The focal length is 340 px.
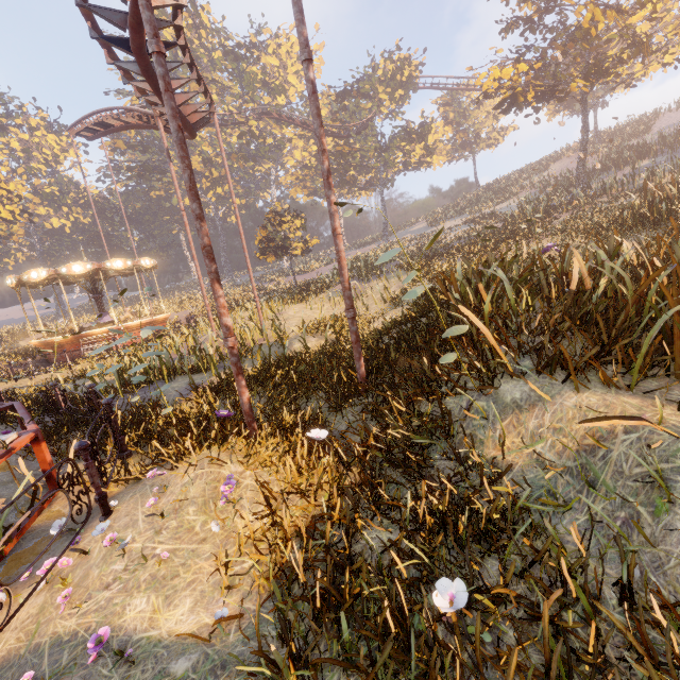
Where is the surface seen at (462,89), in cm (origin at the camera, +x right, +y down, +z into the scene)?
(1580, -3222, 4378)

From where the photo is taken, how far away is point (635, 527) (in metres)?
2.24

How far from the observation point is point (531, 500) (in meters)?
3.09

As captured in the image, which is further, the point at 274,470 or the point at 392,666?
the point at 274,470

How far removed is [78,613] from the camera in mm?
3230

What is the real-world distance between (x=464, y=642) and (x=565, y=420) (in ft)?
6.49

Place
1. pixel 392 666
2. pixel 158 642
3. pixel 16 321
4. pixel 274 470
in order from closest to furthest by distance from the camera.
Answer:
pixel 392 666 < pixel 158 642 < pixel 274 470 < pixel 16 321

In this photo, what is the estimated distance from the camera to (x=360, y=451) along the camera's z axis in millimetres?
4402

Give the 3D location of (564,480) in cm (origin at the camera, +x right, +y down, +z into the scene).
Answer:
(197, 124, 298)

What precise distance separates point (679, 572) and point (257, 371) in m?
8.18

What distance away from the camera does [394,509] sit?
3605mm

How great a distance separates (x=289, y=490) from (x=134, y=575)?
5.54ft

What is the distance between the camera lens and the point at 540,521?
290 cm

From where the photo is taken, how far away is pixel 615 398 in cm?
301

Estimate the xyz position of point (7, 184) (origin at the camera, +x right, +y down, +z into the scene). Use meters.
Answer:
(-37.29, -17.48, 38.19)

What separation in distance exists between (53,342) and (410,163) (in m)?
37.6

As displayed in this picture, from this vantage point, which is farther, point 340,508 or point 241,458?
point 241,458

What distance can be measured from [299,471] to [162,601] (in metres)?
1.90

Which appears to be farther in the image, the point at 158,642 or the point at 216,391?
the point at 216,391

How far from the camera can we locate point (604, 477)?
9.04 ft

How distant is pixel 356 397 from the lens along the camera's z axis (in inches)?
250

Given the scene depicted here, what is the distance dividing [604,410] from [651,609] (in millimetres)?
1399

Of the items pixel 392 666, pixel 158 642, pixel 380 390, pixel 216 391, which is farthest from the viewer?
pixel 216 391
